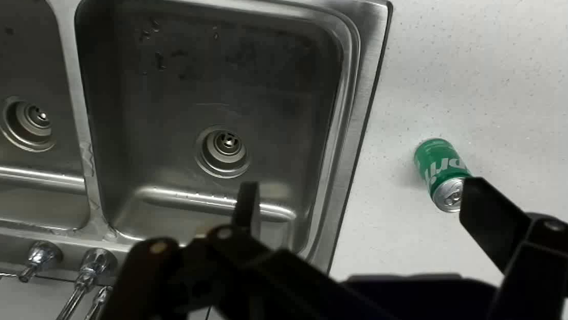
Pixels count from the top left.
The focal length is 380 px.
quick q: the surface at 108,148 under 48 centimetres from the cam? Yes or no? no
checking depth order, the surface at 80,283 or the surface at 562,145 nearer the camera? surface at 562,145
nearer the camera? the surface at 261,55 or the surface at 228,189 surface at 261,55
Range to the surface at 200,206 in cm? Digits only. 75.8
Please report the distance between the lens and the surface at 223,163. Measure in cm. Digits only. 75.7
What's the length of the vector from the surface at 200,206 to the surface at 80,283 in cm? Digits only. 24.2
